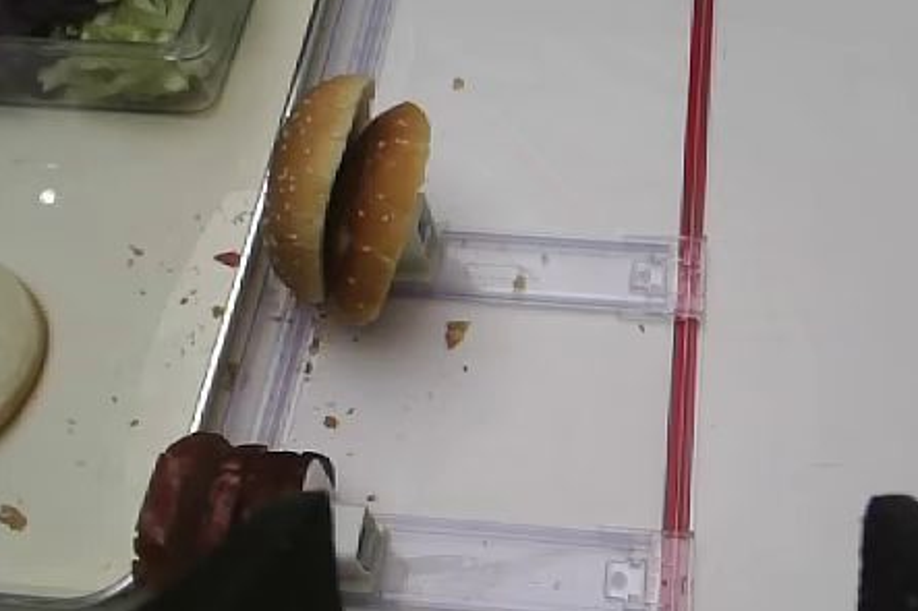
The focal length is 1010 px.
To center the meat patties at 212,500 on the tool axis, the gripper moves 5.0 in to the left and 4.4 in down.
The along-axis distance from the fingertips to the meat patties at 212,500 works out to 7.4 in.
